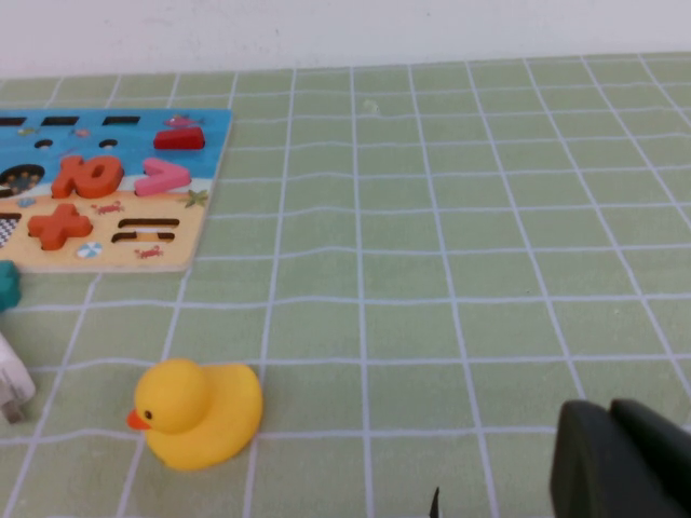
1. Which is the closer of the two, the board or the yellow duck?
The yellow duck.
2. Looking at the picture, what's the actual width of the orange block at [97, 177] (centimeters)?
4.0 centimeters.
3. Before the grasp: does the yellow duck fit within a 10 centimeters grip aperture? Yes or no?
Yes.
